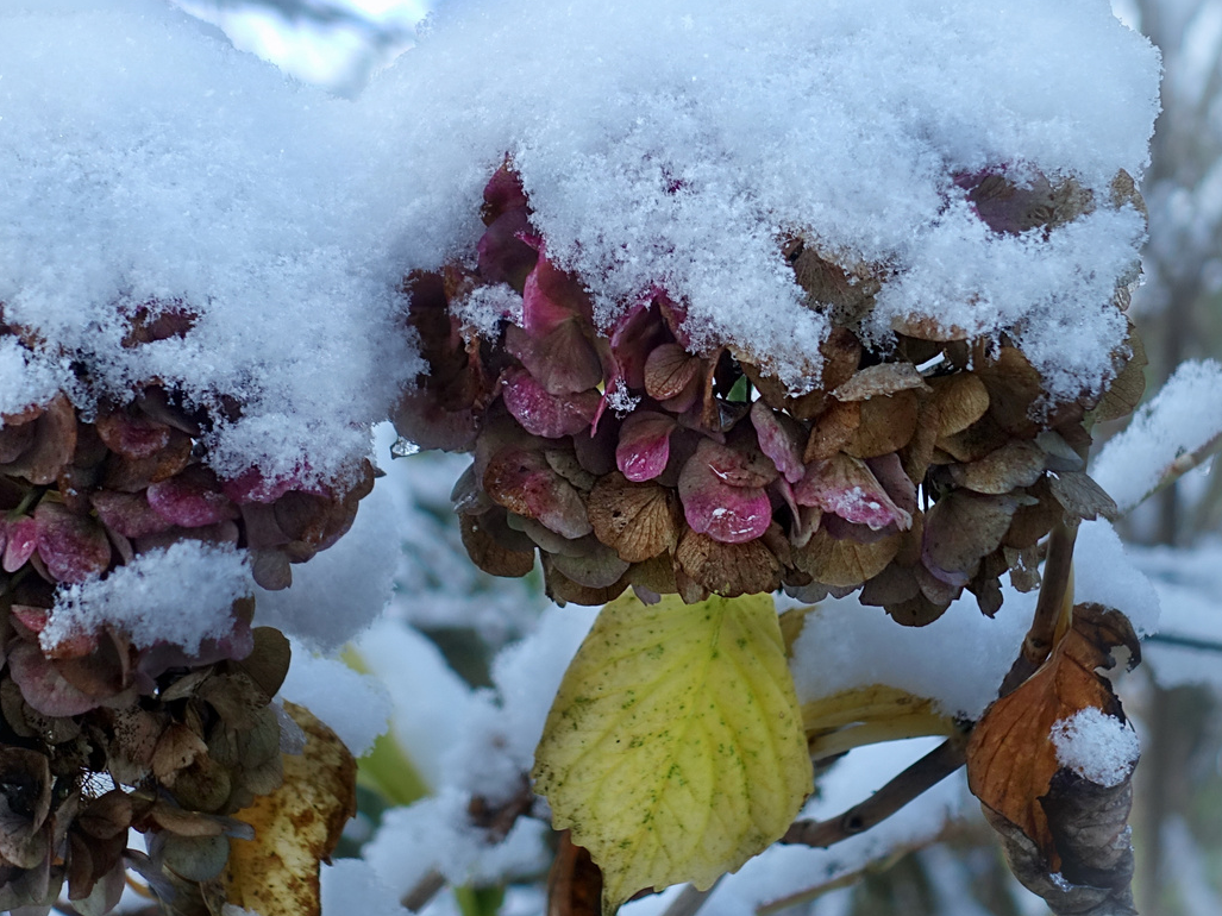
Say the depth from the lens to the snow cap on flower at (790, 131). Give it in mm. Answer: Roughly 259 mm from the viewpoint.
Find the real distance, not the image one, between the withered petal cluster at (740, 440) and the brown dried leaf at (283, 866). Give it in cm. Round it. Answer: Looks like 13 cm.
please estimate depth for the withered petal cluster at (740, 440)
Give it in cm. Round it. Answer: Depth: 26 cm.
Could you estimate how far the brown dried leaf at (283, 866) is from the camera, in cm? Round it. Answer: Maybe 30 cm.
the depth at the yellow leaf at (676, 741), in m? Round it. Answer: Close to 0.31 m.
